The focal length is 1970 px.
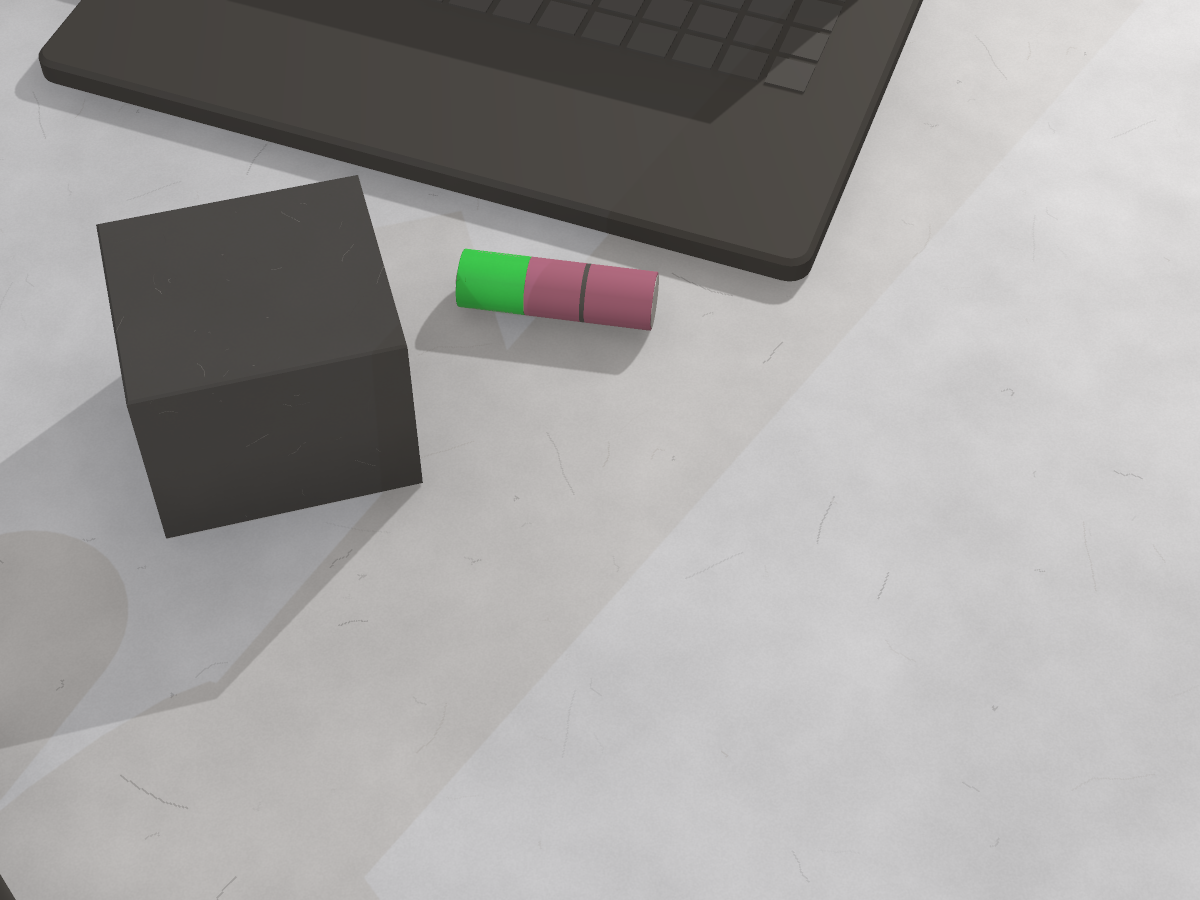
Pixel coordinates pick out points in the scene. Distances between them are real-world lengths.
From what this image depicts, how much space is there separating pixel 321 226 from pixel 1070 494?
26.3cm

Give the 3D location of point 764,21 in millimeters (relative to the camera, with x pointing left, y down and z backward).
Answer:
(-66, -171, -785)

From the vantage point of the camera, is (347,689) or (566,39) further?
(566,39)

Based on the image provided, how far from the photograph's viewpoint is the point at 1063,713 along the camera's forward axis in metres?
0.61

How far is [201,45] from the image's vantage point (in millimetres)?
776

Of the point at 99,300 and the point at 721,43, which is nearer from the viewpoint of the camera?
the point at 99,300

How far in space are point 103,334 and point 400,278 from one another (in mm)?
107

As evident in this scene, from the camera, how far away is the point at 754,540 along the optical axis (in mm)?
646

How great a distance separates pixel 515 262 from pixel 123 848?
243 mm

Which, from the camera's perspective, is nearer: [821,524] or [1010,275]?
[821,524]

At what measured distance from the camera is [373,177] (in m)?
0.75

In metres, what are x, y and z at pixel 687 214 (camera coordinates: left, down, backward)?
(-0.032, -0.086, -0.720)

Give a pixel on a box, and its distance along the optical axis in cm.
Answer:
[261, 355], 60.0 cm

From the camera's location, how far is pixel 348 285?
61.8 cm

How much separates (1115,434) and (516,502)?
0.21 metres

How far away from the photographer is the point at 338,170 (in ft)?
2.46

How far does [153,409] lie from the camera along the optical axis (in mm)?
594

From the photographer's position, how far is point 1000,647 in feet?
2.04
